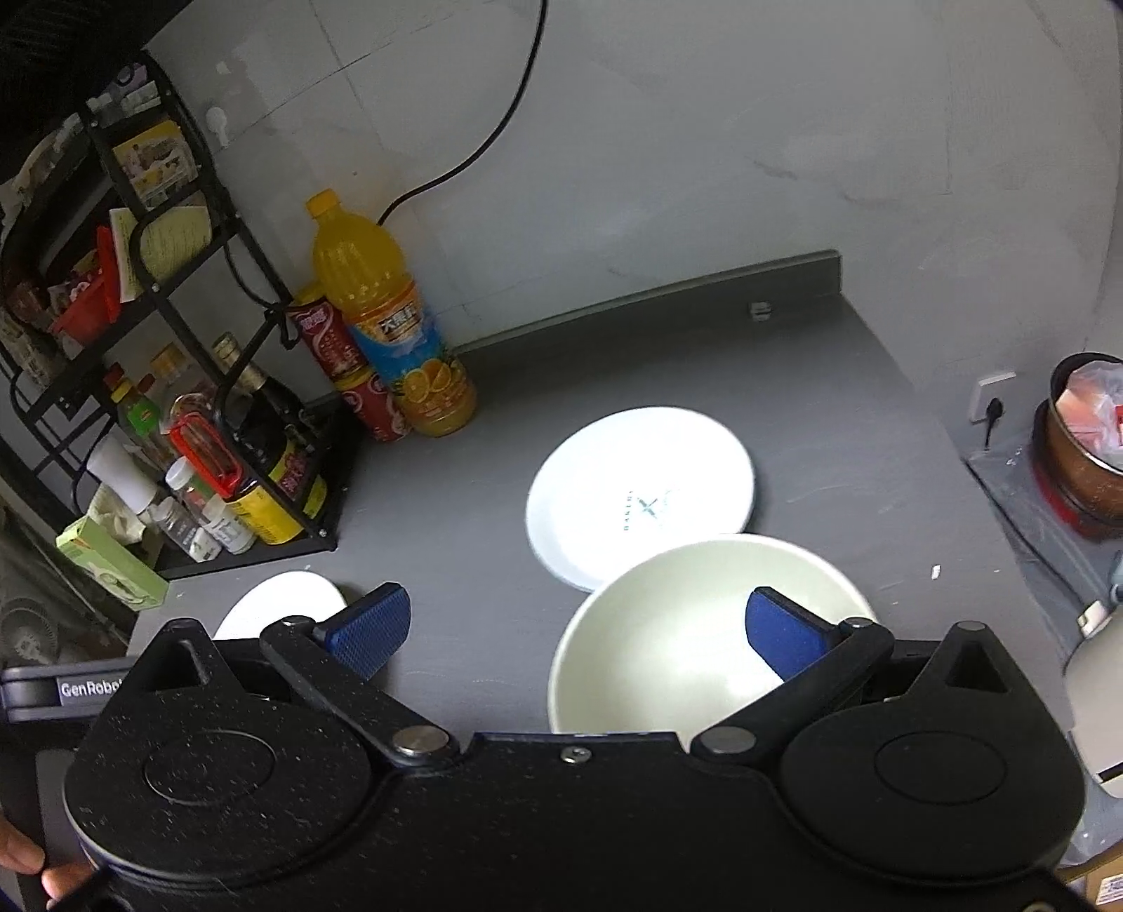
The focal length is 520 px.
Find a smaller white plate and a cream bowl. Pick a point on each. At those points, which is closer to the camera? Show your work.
Smaller white plate: pixel (643, 492), depth ≈ 39.7 cm
Cream bowl: pixel (674, 646), depth ≈ 26.2 cm
Comparison: 26.2 < 39.7
Answer: cream bowl
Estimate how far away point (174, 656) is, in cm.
6.9
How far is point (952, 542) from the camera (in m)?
0.29
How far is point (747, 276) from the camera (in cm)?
48.5
